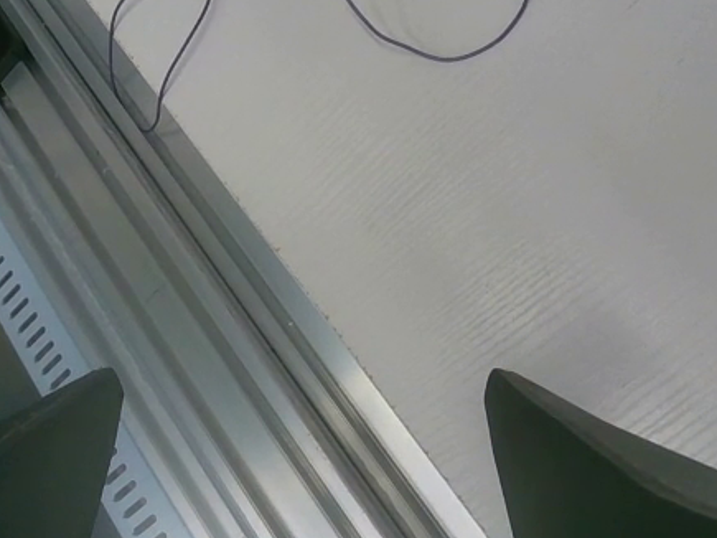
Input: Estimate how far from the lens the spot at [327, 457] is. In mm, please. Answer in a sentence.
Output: The estimated depth of the spot at [327, 457] from the camera is 308mm.
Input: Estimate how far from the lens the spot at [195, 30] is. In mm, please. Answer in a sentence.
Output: The estimated depth of the spot at [195, 30] from the camera is 363mm.
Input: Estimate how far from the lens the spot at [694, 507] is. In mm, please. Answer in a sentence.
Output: The estimated depth of the spot at [694, 507] from the camera is 76mm.
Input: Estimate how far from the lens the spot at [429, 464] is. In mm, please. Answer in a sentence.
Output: The estimated depth of the spot at [429, 464] from the camera is 297mm.
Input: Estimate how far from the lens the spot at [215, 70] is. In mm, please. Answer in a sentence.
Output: The estimated depth of the spot at [215, 70] from the camera is 360mm.
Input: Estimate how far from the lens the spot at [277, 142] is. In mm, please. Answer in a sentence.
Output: The estimated depth of the spot at [277, 142] from the camera is 342mm.
